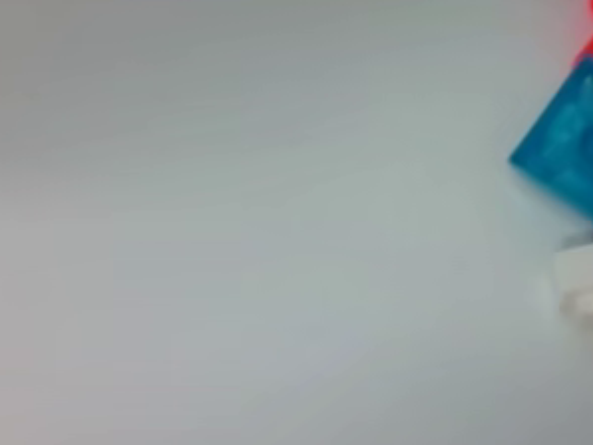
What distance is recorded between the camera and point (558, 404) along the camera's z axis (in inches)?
10.44

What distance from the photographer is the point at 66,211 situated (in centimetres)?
29.3

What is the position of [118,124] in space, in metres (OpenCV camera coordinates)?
(-0.043, -0.024, 0.299)

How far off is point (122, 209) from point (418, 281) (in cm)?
7.3

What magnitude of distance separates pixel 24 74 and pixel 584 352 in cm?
15.2

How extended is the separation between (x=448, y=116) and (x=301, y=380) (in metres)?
0.073

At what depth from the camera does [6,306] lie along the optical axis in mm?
286

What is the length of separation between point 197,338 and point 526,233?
0.080 metres

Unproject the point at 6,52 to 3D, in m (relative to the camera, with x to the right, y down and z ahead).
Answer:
(-0.072, -0.043, 0.309)

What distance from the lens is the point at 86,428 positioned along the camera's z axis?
0.902 ft

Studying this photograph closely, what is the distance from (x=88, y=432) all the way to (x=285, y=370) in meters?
0.046

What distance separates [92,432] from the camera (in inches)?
10.81

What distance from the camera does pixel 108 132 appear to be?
0.298 m

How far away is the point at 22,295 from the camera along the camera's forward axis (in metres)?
0.287

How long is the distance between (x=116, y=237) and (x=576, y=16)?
125 mm

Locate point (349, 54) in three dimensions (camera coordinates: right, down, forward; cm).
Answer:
(1.3, -4.2, 29.8)

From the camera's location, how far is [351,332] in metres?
0.275

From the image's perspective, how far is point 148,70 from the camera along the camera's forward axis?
303mm
